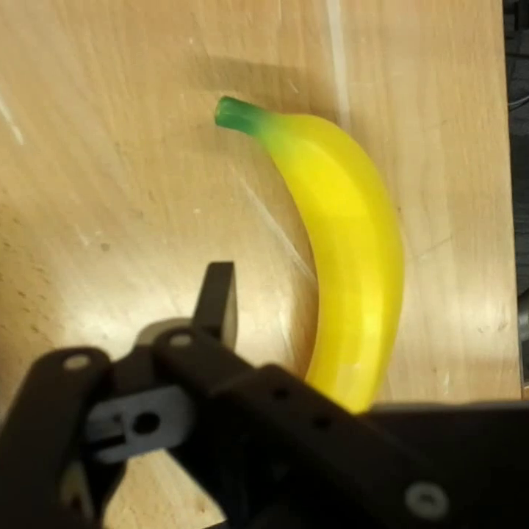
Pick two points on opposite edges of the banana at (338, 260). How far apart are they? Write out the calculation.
Physical size ≈ 12.5 cm
Edge pixels: (287, 114), (381, 382)
Size in pixels = √((381 − 287)² + (382 − 114)²) = 284 px
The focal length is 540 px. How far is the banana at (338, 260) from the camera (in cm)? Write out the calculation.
Depth = focal length × physical size ÷ size in pixels = 540 × 12.5 ÷ 284 = 23.8 cm
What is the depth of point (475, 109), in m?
0.225
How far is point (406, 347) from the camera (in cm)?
26.7
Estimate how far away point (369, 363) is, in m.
0.239
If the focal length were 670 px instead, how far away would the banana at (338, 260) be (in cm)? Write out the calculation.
Depth = focal length × physical size ÷ size in pixels = 670 × 12.5 ÷ 284 = 29.5 cm
